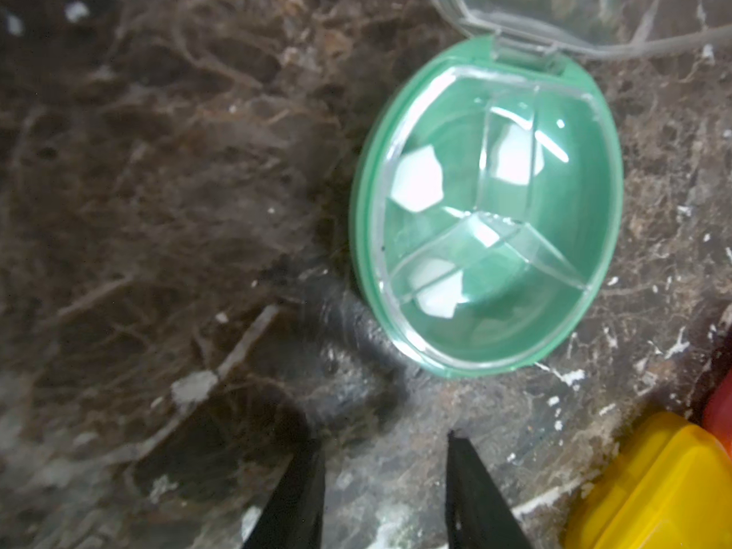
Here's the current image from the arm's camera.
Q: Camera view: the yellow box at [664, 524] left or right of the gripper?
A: right
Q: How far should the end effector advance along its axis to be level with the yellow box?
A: ~1.8 cm
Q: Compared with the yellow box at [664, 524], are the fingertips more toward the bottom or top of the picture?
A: top
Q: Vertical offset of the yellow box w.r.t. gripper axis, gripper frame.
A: 5.7 cm down
